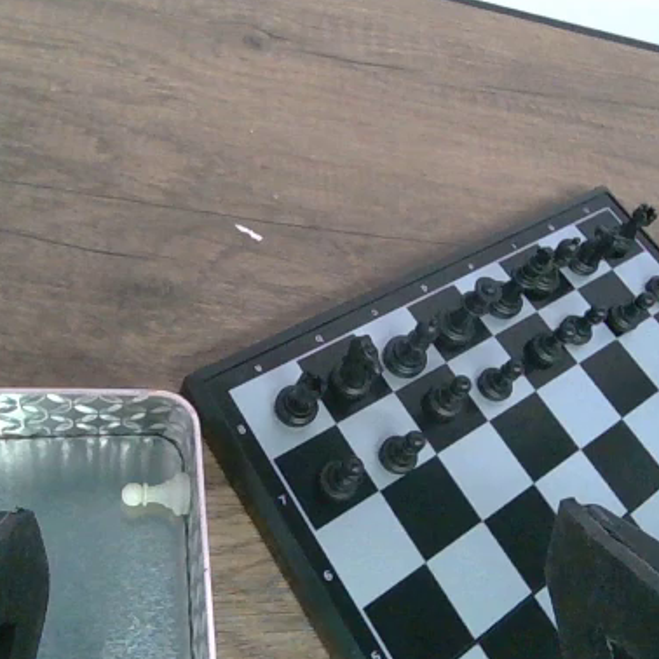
Give the lateral move that would center the gripper on the white pawn near (x=173, y=494).
Options: 45 mm left | 45 mm right
45 mm left

Does the TCP fall short of the white pawn near (x=173, y=494) after 60 mm along its heading?
Options: Yes | No
Yes

